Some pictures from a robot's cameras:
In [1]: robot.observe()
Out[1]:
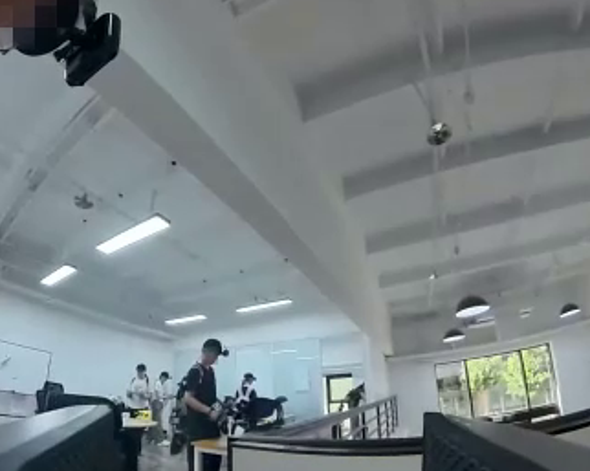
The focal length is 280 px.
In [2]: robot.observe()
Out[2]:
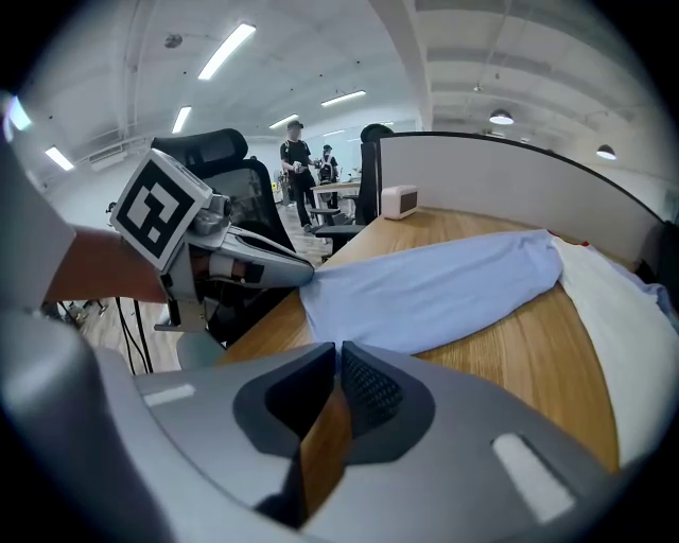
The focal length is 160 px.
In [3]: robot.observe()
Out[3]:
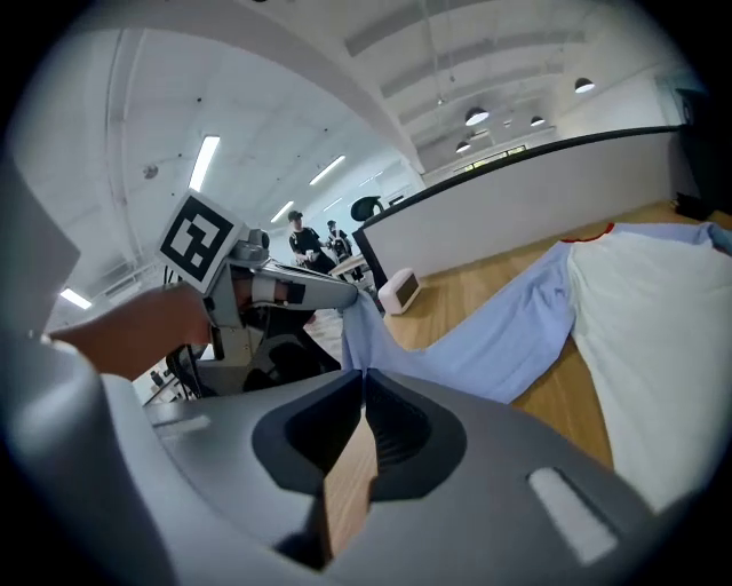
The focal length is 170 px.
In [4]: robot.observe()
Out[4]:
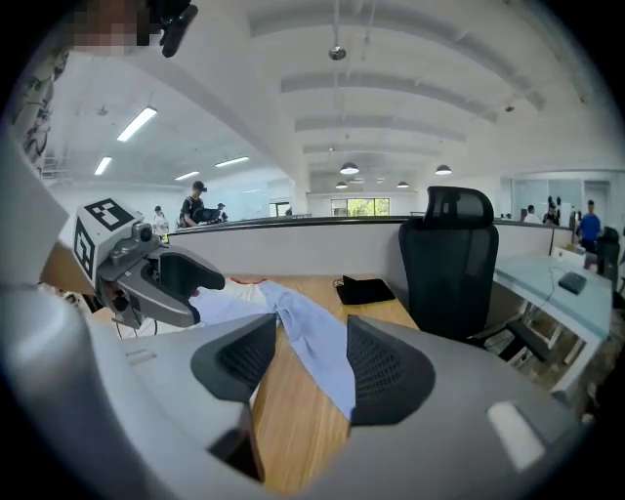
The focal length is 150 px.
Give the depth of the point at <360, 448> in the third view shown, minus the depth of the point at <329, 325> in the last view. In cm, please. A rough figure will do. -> -19 cm
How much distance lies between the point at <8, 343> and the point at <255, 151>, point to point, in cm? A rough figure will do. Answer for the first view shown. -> approx. 575 cm
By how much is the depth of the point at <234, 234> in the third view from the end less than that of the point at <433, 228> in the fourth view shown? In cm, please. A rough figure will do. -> 35 cm
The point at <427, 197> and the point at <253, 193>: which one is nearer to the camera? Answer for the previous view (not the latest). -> the point at <427, 197>
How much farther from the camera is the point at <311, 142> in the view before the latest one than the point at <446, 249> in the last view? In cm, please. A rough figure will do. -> 299 cm
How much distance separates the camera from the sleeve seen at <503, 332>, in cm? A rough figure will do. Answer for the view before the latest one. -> approx. 22 cm
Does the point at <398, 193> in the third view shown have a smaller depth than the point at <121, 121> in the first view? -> no
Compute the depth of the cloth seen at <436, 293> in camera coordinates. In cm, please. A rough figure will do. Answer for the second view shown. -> approx. 15 cm
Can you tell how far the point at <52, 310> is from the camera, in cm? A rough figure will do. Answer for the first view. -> approx. 430 cm
